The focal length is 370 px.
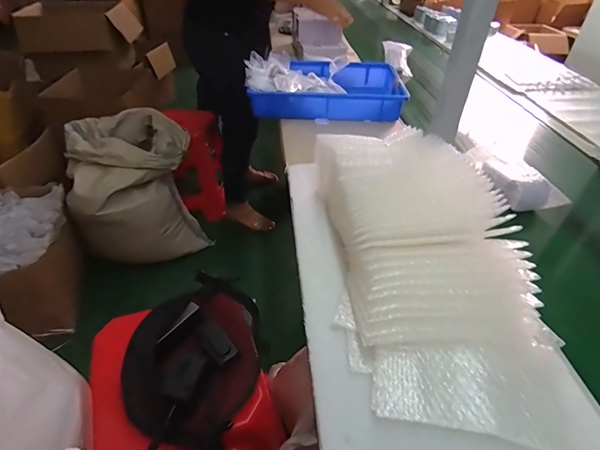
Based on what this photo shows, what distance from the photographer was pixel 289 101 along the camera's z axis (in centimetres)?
97.3

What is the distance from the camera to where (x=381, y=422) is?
1.298 feet

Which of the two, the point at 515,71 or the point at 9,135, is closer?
the point at 515,71

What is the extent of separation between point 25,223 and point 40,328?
1.226ft

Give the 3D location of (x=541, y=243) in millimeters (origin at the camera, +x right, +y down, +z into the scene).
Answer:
(665, 52, 1005)

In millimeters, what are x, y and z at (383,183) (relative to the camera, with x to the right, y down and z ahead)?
(126, -63, 551)

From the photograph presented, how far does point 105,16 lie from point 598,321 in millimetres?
2586

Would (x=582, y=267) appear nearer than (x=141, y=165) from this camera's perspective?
Yes

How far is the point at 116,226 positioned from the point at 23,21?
159.1 cm

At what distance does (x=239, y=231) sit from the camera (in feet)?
5.62

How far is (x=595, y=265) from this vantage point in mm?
1041

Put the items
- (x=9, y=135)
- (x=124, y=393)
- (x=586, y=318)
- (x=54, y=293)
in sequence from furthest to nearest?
(x=9, y=135)
(x=54, y=293)
(x=586, y=318)
(x=124, y=393)

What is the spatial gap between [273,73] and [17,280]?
1005 mm

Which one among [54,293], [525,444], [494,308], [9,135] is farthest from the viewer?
[9,135]

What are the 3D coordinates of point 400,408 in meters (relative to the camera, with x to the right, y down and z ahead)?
(0.110, 0.201, 0.400)

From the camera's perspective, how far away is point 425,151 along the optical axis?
61.2cm

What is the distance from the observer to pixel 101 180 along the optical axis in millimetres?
1277

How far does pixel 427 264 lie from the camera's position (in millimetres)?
470

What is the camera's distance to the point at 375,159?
59.0 centimetres

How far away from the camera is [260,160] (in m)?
2.02

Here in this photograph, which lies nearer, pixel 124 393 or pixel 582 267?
pixel 124 393

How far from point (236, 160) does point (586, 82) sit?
142.5 cm

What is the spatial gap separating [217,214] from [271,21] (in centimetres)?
102.0
